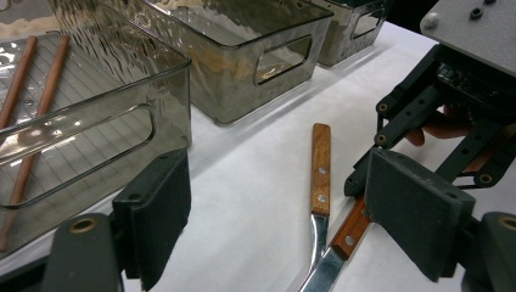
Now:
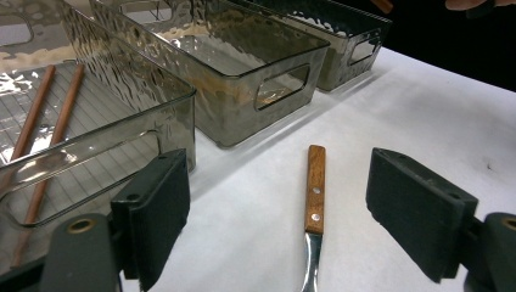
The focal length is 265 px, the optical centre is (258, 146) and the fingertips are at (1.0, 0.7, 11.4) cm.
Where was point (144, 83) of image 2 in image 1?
[134, 55]
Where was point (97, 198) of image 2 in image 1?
[88, 178]
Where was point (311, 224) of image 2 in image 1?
[317, 205]
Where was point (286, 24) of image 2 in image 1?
out of view
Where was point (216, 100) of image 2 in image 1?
[212, 74]
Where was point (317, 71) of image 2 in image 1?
[318, 44]
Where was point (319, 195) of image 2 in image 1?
[325, 175]
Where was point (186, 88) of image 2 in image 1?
[180, 58]
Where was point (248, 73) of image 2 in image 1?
[248, 43]
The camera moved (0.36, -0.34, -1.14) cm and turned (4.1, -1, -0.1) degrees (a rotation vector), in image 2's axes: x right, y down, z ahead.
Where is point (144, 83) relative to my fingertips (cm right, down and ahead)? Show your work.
In image 1: (134, 55)
Lens distortion: small
With the camera's turn undone = (134, 55) rotated by (-4.1, 1, 0.1) degrees = (142, 76)
Disparity in y = 76 - 83 = -7 px, too small to triangulate
Estimated depth ≈ 23.2 cm
Right of the camera = (x - centre x) × depth / focal length = (144 - 258) × 23.2 / 265 = -10.0 cm
Down from the camera = (y - centre y) × depth / focal length = (83 - 146) × 23.2 / 265 = -5.5 cm
From the fingertips = (right, down, depth) - fingertips = (-10.0, -5.5, 23.2) - (1.0, 0.7, 11.4) = (-11.0, -6.2, 11.8) cm
Would closing now pinch that exact spot? no
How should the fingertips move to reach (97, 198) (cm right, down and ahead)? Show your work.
In image 1: (88, 178)
Lens distortion: small
With the camera's turn undone = (88, 178) rotated by (-4.1, 1, 0.1) degrees = (93, 197)
Disparity in x = 93 - 97 = -4 px, too small to triangulate
Estimated depth ≈ 16.3 cm
Right of the camera = (x - centre x) × depth / focal length = (97 - 258) × 16.3 / 265 = -9.9 cm
Down from the camera = (y - centre y) × depth / focal length = (198 - 146) × 16.3 / 265 = 3.2 cm
From the fingertips = (right, down, depth) - fingertips = (-9.9, 3.2, 16.3) - (1.0, 0.7, 11.4) = (-10.9, 2.5, 4.9) cm
Would closing now pinch that exact spot? no
